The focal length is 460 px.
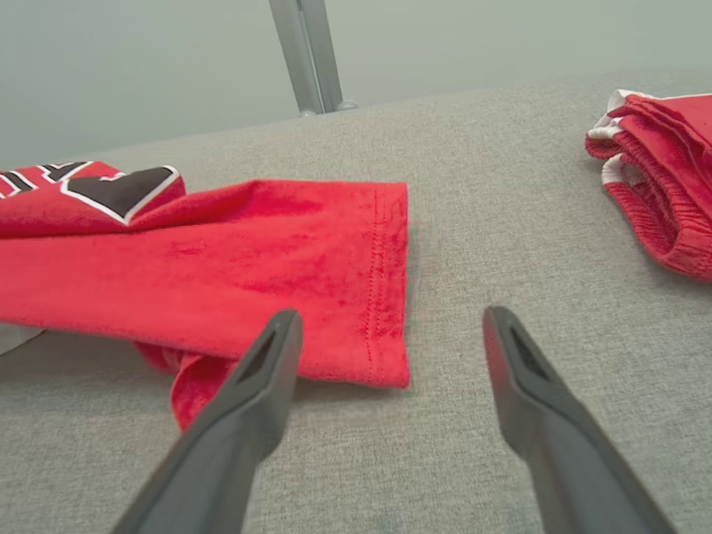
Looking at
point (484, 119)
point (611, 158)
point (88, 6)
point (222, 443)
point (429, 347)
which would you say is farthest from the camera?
point (88, 6)

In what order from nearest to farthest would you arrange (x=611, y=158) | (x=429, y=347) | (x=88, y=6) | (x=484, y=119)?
(x=429, y=347) → (x=611, y=158) → (x=484, y=119) → (x=88, y=6)

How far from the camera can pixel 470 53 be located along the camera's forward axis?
0.63m

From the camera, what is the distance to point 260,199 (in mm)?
267

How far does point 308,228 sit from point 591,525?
0.21m

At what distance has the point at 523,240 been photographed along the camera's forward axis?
0.25 meters

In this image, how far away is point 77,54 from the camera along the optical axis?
2.030ft

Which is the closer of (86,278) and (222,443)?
(222,443)

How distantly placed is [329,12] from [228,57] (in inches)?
5.99

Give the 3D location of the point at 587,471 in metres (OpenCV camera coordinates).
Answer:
(0.035, 0.031, 0.066)

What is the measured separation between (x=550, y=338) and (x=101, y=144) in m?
0.73

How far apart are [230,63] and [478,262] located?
543 millimetres

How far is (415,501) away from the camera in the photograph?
16.7cm

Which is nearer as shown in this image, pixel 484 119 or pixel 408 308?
pixel 408 308

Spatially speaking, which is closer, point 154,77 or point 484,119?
point 484,119

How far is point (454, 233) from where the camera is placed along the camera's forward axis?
26.1 cm

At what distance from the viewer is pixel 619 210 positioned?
0.26 meters

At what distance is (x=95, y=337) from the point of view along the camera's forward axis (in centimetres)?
24.6

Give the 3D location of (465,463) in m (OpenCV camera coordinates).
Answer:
(0.043, 0.078, 0.173)

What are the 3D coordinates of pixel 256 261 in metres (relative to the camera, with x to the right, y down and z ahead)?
(-0.051, -0.003, 0.238)

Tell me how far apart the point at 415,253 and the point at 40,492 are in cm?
20.8

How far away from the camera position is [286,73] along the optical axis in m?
0.66
